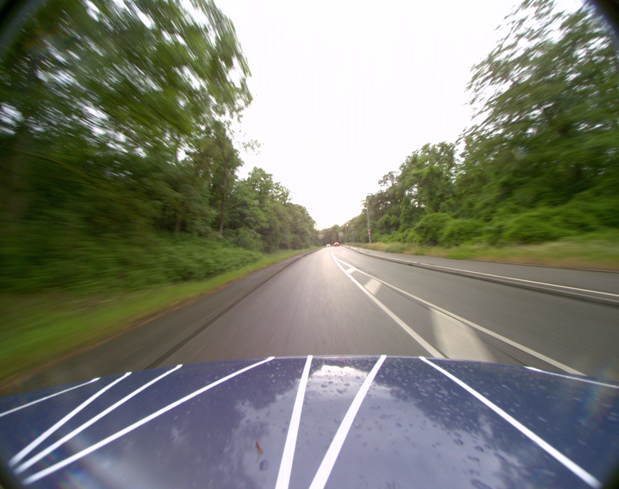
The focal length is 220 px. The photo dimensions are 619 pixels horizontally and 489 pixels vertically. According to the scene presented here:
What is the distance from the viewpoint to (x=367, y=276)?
10.6 metres

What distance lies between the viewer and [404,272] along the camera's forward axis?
36.9ft

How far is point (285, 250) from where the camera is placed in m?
38.5

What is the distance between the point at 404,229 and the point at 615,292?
37965 millimetres

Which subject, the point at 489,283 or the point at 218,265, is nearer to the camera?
the point at 489,283

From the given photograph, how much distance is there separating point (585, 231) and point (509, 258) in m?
5.61

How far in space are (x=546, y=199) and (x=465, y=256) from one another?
26.8 ft

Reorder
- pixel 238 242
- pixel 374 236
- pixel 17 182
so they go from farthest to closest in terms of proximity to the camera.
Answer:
pixel 374 236 → pixel 238 242 → pixel 17 182

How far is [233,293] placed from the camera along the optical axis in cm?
737

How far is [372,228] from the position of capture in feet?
169

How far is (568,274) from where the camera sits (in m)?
7.45

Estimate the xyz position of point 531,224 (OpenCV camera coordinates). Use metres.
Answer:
(12.17, -1.23, 11.99)

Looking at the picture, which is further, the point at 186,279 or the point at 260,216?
the point at 260,216

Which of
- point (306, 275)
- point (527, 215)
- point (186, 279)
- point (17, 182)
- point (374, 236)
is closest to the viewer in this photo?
point (17, 182)

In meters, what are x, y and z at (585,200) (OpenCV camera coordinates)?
(15.41, -2.61, 12.20)

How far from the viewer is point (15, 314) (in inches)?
186

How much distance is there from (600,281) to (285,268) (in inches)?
521

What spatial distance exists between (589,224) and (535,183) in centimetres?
578

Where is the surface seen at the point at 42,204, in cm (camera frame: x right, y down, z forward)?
(-1138, -180, 923)

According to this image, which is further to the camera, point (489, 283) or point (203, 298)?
point (489, 283)

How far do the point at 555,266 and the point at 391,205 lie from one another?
49945mm

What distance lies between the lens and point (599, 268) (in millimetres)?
7065

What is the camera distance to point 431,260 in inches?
578
